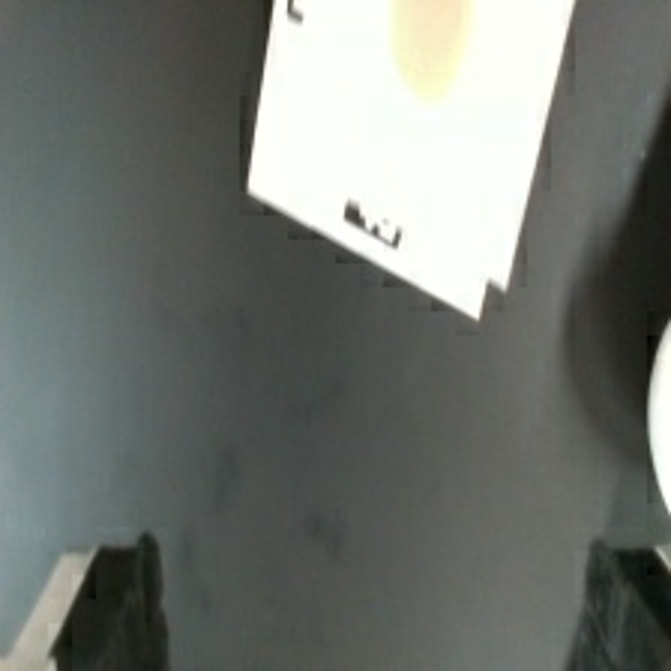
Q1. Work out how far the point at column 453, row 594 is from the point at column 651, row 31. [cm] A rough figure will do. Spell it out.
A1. fourteen centimetres

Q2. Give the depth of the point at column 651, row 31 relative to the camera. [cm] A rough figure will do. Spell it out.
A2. seventeen centimetres

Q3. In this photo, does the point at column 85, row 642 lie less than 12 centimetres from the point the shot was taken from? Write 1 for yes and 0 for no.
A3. 1

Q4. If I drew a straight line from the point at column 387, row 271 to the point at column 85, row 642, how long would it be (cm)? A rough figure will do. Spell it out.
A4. thirteen centimetres

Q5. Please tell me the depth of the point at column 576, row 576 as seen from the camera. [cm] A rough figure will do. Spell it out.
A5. nineteen centimetres

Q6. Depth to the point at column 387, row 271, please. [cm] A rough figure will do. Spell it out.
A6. eighteen centimetres

